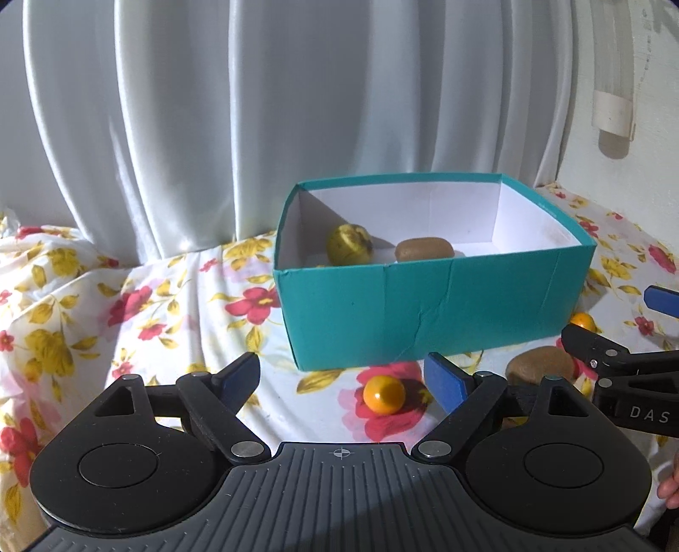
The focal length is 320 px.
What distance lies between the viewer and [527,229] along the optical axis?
34.1 centimetres

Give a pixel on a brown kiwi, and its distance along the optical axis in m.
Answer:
(423,249), 0.371 m

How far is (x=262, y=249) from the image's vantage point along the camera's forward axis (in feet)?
1.51

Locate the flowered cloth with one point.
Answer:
[161, 306]

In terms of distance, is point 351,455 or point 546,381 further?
point 546,381

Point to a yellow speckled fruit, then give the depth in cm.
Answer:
(349, 245), 36.0 cm

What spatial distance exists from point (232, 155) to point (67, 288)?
0.974 ft

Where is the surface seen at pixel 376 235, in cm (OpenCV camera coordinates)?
(4.9, -6.0, 42.2)

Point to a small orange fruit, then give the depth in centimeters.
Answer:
[384,394], 21.9 centimeters

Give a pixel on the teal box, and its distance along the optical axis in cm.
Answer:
(425, 314), 23.8 cm

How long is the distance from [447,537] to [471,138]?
23.76 inches

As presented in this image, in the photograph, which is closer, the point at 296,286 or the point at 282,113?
the point at 296,286

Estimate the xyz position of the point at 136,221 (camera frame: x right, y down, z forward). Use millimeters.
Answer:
(-332, -96, 434)

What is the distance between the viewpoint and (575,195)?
0.56 metres

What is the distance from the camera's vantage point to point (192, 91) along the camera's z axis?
339 mm

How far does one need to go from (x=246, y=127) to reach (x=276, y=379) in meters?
0.32

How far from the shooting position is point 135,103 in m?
0.30

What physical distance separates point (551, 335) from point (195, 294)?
418mm

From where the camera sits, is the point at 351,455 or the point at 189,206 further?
the point at 189,206

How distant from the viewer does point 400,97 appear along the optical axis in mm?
434

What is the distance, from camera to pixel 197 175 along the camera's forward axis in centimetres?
40.9

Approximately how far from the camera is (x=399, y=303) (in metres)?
0.23
